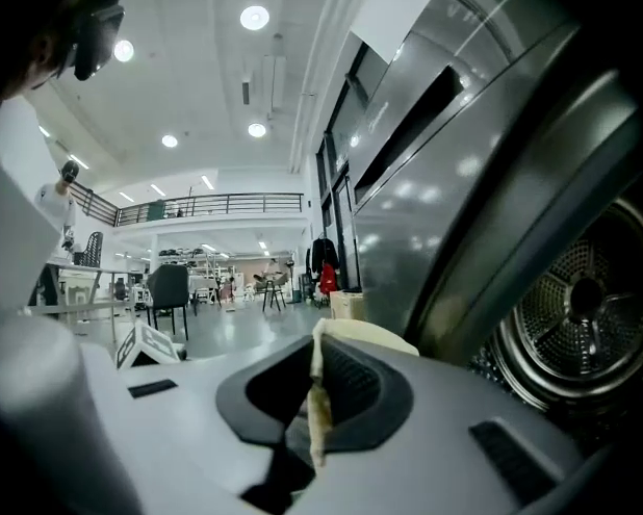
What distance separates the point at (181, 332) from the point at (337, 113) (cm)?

527.0 cm.

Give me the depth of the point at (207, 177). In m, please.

4.457 m.

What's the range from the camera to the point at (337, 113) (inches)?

119.9 in.

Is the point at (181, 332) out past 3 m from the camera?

Nope.

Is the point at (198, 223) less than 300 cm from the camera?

Nope.

